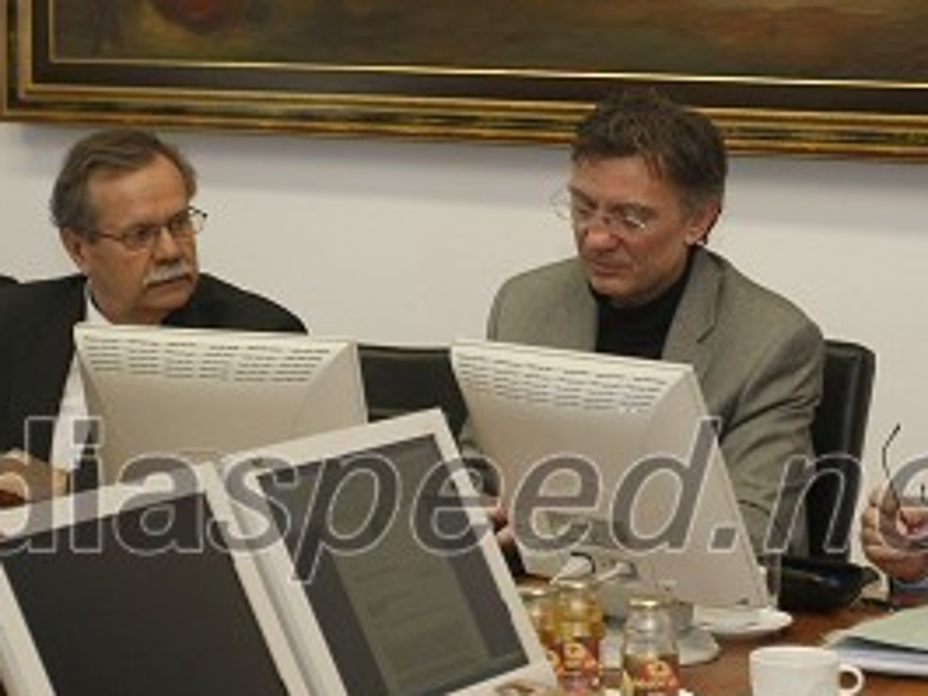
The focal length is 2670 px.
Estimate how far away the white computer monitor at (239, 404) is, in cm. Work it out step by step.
Endpoints: (87, 406), (358, 353)
True size ≈ 37.3 cm
Apparent size = √((358 − 87)² + (406 − 353)²) = 276 px
Distance = focal length × true size / apparent size = 2670 × 37.3 / 276 = 360.8 cm
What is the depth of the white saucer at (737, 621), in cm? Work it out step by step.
Endpoints: (695, 622), (793, 620)
True size ≈ 13.5 cm
Apparent size = √((793 − 695)² + (622 − 620)²) = 98 px
Distance = focal length × true size / apparent size = 2670 × 13.5 / 98 = 367.8 cm
